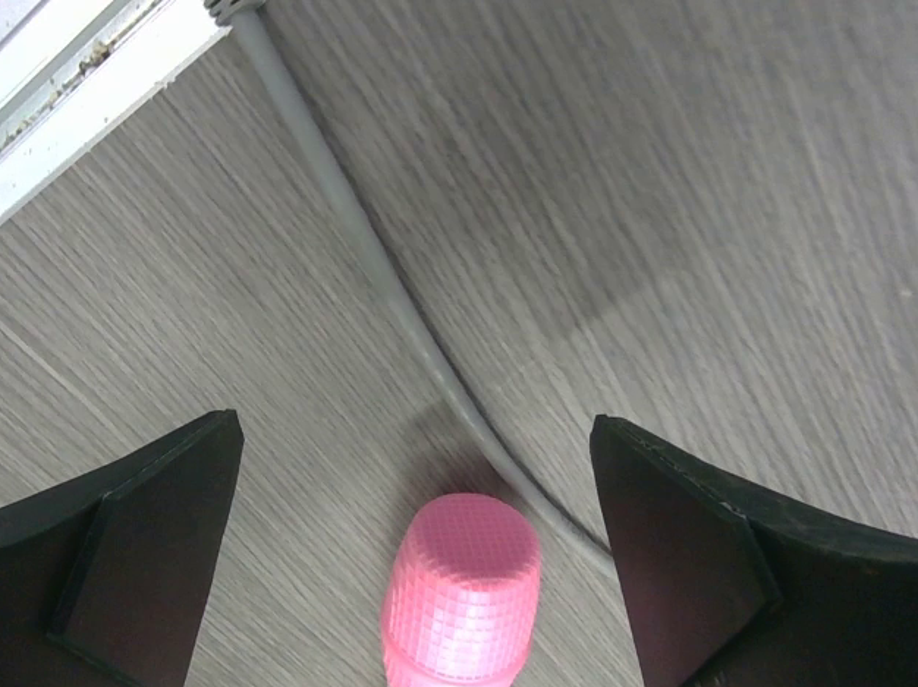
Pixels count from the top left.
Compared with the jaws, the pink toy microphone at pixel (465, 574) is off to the right.
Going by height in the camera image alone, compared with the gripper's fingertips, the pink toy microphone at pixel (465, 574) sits lower.
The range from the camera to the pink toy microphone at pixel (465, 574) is 6.3 in.
